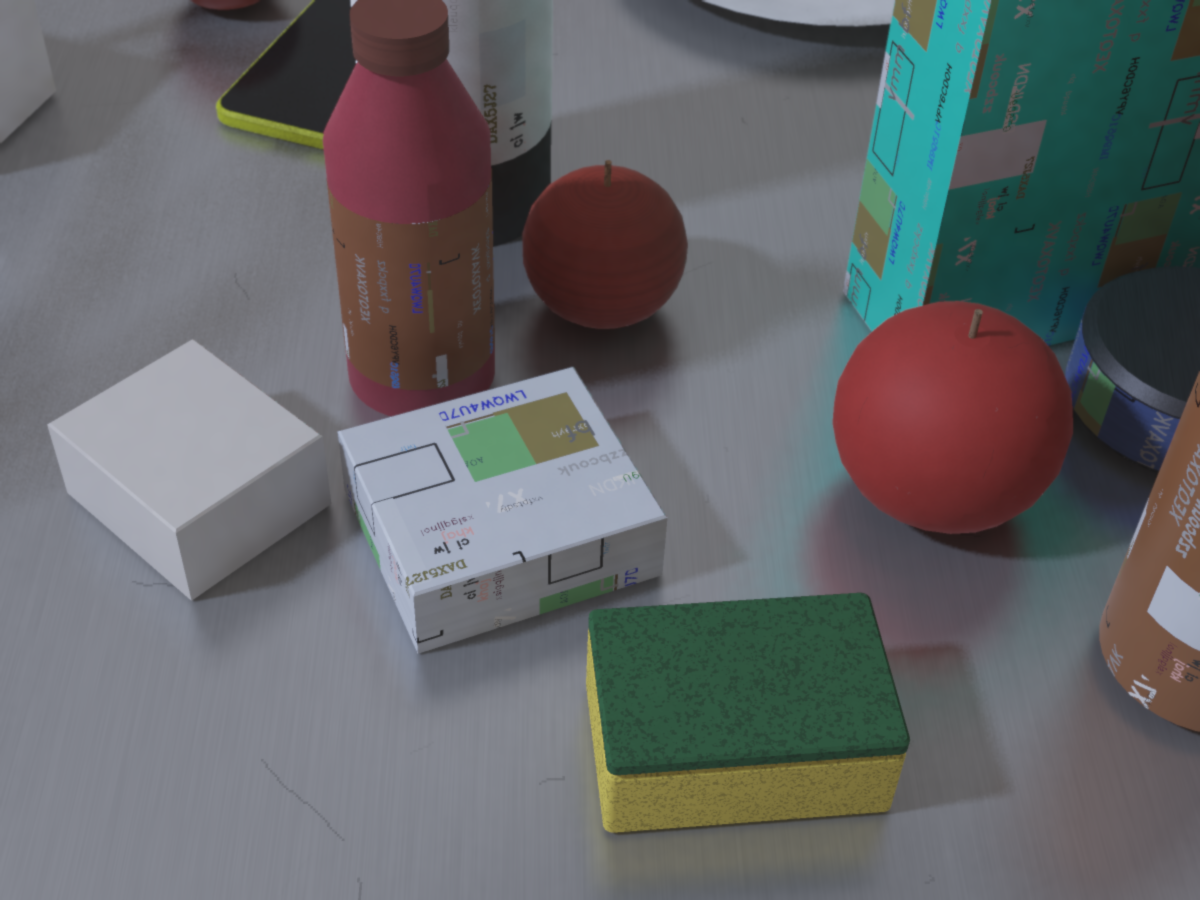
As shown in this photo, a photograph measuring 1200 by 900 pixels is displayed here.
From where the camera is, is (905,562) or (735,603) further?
(905,562)

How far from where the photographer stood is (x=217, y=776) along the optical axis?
0.478 metres

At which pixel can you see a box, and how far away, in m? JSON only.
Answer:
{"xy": [192, 466], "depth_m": 0.518}

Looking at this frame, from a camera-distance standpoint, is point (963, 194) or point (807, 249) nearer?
point (963, 194)

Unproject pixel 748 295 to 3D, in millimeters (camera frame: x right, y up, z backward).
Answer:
(58, 61, -639)

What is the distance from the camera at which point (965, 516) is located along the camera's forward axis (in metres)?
0.520

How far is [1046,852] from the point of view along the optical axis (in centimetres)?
46.9

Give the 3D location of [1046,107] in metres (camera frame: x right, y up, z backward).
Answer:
(0.147, 0.113, -0.534)

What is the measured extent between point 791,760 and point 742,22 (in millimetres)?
443

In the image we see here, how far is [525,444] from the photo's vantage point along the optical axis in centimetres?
53.6

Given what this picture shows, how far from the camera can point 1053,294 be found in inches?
23.72

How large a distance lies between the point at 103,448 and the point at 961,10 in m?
0.307

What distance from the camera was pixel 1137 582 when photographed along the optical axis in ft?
1.588

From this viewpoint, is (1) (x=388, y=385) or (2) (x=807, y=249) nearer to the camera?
(1) (x=388, y=385)

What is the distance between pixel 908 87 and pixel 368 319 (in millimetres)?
201

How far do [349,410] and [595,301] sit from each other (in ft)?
0.320

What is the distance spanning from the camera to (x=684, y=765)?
0.446 m

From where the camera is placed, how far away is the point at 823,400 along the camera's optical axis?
1.964ft
